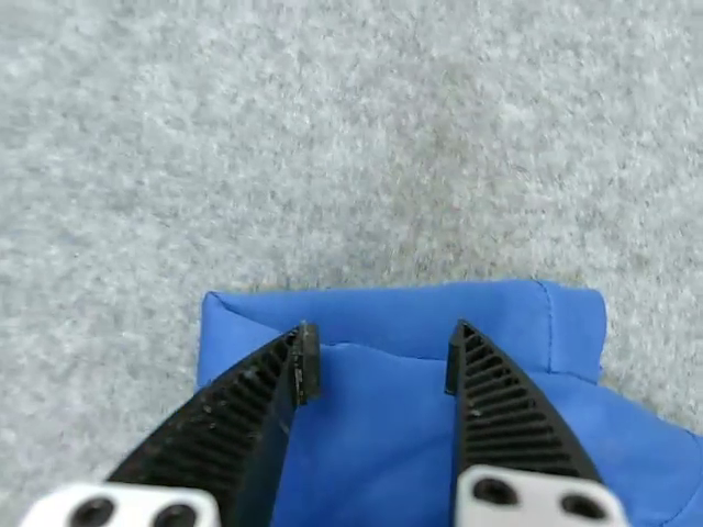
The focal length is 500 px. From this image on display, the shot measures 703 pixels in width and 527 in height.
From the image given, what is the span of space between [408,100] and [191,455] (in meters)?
0.15

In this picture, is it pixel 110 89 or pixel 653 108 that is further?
pixel 653 108

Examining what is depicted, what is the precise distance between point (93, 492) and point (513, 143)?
0.605 feet

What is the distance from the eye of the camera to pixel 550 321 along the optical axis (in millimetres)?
159

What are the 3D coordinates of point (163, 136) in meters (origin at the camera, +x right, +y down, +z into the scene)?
(-0.058, -0.040, 0.163)

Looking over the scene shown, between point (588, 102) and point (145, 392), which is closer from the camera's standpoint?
point (145, 392)

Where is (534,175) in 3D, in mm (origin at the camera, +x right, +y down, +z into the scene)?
(79, -33, 202)

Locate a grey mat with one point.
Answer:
(352, 132)

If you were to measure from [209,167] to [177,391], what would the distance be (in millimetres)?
73

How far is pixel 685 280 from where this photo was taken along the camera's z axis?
0.722 ft

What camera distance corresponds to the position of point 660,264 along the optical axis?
0.711ft

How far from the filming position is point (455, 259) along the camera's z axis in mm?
188

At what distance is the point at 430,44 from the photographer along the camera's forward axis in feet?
0.64

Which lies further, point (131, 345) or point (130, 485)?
point (131, 345)

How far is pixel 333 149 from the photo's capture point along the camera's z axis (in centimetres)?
17.9

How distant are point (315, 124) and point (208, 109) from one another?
0.04m

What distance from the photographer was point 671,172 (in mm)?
224

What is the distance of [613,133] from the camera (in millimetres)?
216
